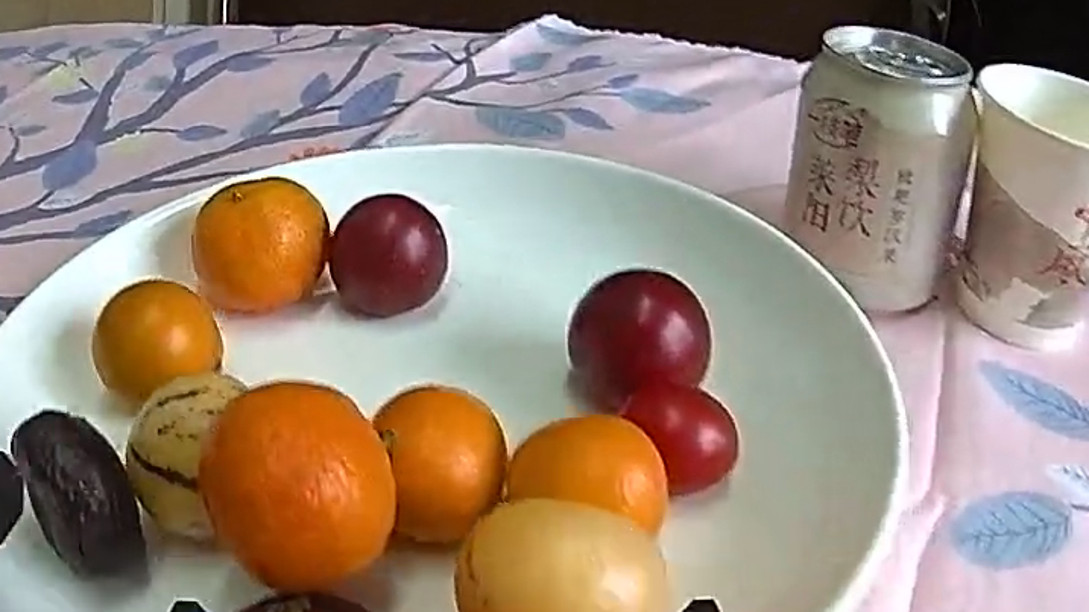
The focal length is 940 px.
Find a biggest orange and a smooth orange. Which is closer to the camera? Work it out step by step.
Biggest orange: at (295, 476), depth: about 18.2 cm
Smooth orange: at (599, 462), depth: about 20.3 cm
Depths: 18.2 < 20.3
Answer: biggest orange
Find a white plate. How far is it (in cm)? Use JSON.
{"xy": [785, 538], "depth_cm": 21.4}
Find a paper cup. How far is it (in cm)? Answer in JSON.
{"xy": [1071, 154], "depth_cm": 23.6}
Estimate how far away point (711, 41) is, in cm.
101.7
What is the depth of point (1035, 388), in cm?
26.9
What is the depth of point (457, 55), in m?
0.490
